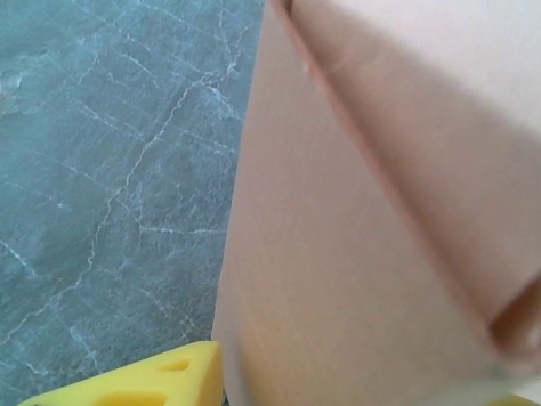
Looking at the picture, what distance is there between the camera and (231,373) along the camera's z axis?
0.104m

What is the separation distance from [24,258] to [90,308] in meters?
0.022

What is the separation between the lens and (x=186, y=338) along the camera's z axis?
0.124m

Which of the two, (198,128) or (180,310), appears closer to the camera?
(180,310)

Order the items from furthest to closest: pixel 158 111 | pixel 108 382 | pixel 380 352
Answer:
pixel 158 111
pixel 108 382
pixel 380 352

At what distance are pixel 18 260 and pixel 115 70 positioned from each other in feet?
0.220

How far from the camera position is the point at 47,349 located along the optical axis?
11.3 centimetres

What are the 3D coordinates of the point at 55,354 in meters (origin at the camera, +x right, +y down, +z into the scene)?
(-0.054, 0.038, 0.113)

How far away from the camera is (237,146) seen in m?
0.150

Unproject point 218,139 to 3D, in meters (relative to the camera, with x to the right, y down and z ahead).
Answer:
(-0.017, -0.021, 0.148)

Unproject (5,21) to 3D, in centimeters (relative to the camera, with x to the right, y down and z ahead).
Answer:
(-8.4, -5.8, 14.1)

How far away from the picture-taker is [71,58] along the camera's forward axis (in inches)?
5.62

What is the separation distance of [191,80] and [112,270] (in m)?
0.069

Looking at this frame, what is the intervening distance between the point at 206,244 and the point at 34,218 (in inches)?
1.88

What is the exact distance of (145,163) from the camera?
0.138 metres

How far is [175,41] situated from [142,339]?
10.0 cm

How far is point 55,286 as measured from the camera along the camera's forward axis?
11.8 cm

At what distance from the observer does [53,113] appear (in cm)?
13.5

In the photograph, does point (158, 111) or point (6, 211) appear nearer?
point (6, 211)

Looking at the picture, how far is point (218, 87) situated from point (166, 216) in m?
0.051

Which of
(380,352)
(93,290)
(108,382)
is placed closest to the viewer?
(380,352)

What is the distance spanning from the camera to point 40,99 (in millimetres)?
135
